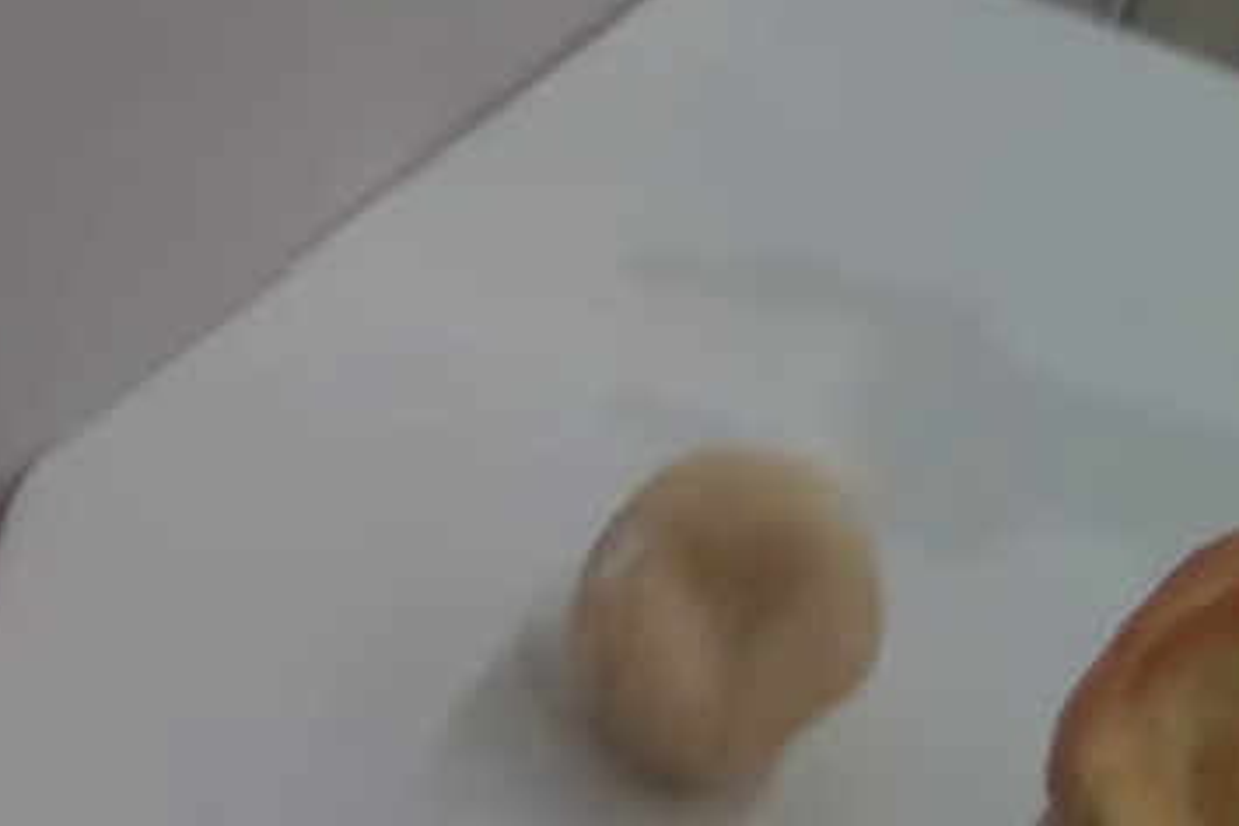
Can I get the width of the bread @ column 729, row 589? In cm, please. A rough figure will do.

Approximately 6 centimetres

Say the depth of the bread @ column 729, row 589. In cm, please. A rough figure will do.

Approximately 40 centimetres

